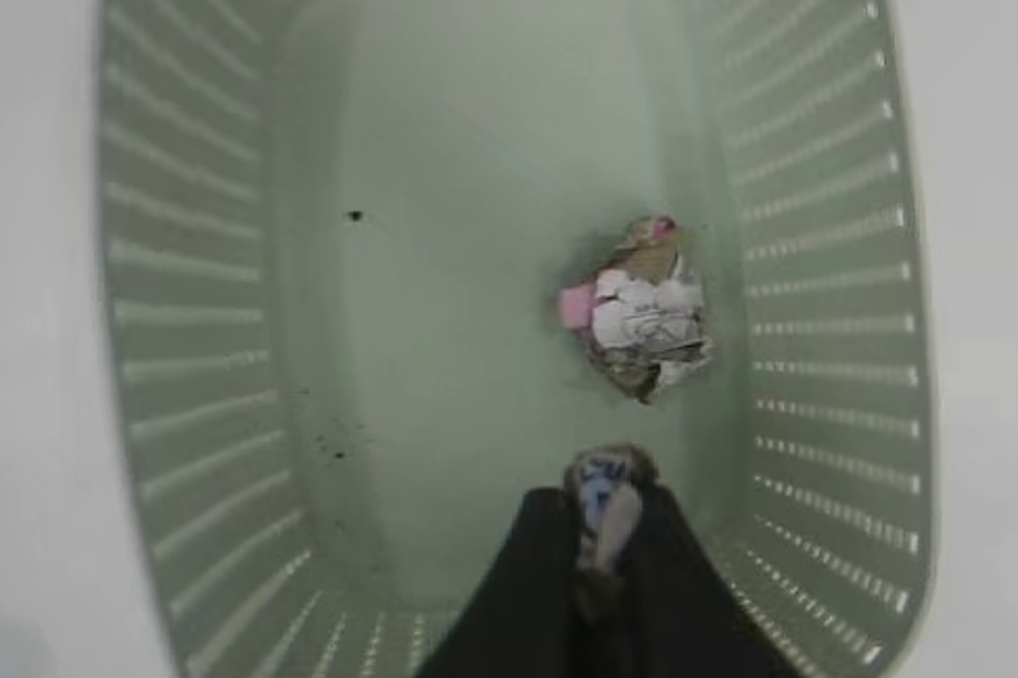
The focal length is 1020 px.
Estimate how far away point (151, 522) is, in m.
0.195
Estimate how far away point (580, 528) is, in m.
0.106
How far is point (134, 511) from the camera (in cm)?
18.9
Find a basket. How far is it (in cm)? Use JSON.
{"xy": [180, 258], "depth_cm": 22.5}
